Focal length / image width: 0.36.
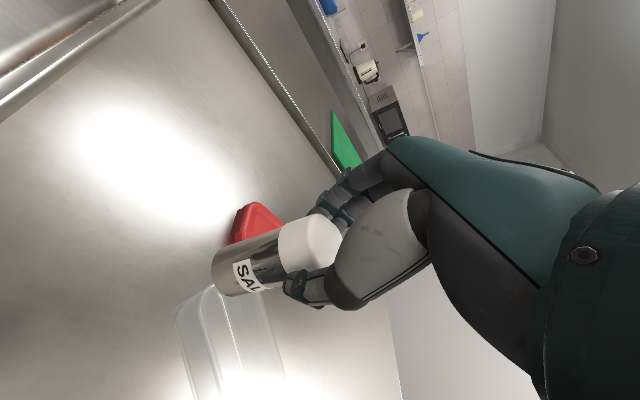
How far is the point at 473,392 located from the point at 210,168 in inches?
118.88

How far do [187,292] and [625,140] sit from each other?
3.237 meters

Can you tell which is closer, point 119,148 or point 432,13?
point 119,148

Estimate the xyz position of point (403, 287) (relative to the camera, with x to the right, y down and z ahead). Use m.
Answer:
(1.051, 1.101, 3.086)

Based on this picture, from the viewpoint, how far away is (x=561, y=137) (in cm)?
283.1

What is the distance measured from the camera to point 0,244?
18.2 centimetres

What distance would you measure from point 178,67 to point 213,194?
0.722 ft

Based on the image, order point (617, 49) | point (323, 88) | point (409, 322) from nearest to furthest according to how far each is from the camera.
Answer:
point (323, 88), point (617, 49), point (409, 322)

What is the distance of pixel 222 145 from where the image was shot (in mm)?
436

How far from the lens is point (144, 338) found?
0.242m

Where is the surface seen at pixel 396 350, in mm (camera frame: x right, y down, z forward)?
(851, 1674, 2727)

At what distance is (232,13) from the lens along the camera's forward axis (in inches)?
22.60

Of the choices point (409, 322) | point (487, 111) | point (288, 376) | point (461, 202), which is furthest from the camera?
point (487, 111)

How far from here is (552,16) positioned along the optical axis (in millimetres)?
2288

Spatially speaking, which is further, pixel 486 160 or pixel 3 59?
pixel 3 59

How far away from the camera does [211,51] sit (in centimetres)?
49.8

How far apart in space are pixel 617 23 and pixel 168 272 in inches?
119.09

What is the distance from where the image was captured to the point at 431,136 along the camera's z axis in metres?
3.277

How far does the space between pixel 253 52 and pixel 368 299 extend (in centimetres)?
70.9

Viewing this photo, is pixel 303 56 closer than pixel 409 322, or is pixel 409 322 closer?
pixel 303 56

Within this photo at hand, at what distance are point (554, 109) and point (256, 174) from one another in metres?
3.723

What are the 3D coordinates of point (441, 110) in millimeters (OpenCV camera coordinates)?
(1485, -1094, 2998)

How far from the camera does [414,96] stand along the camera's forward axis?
9.426ft
